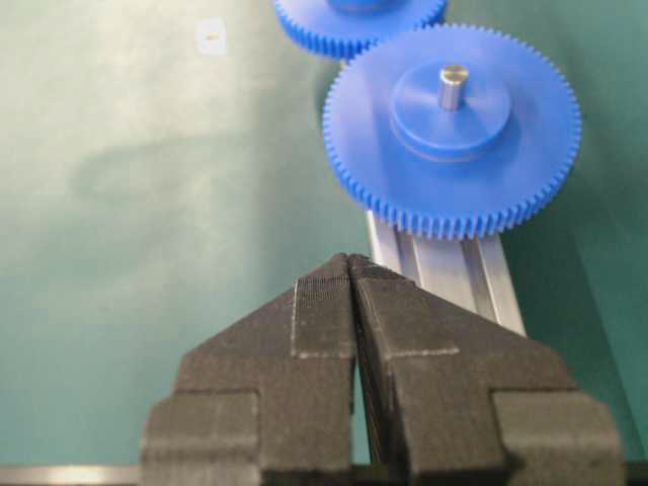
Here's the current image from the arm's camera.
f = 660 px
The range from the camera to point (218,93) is 40 centimeters.
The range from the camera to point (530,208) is 29 centimeters.
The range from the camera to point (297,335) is 10 centimeters.
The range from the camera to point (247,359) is 9 centimeters.
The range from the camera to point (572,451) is 8 centimeters.
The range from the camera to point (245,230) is 35 centimeters.
